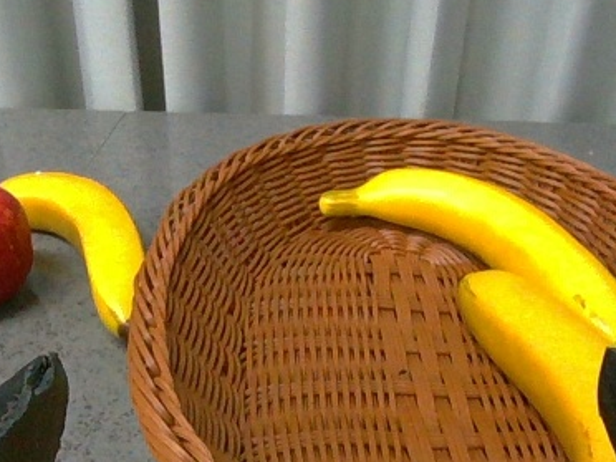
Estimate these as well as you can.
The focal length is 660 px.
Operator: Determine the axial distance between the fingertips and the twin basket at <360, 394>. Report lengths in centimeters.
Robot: 14.0
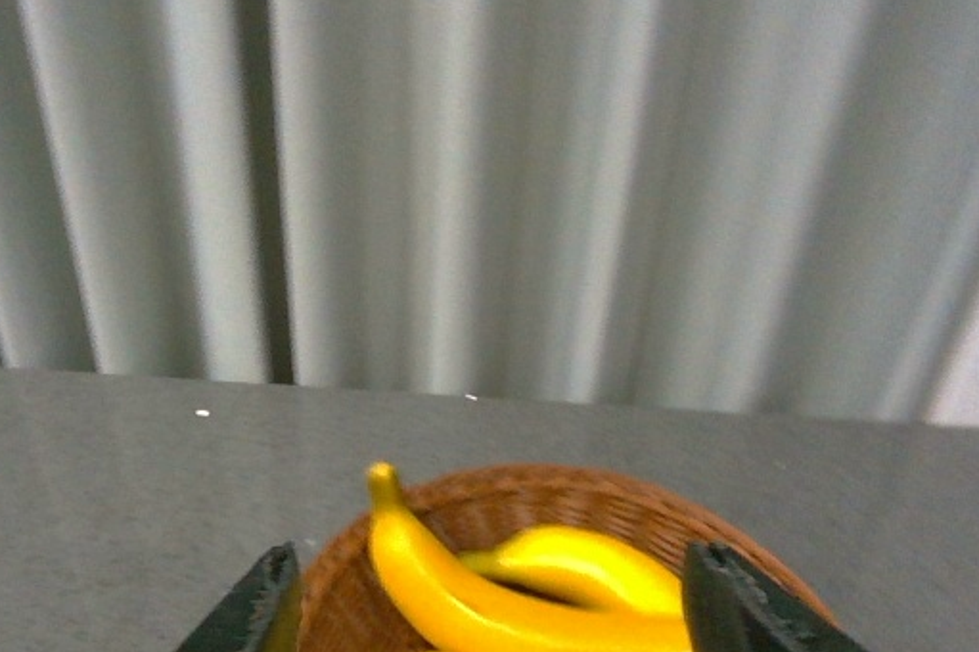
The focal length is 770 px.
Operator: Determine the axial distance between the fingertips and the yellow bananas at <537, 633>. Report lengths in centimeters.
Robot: 16.8
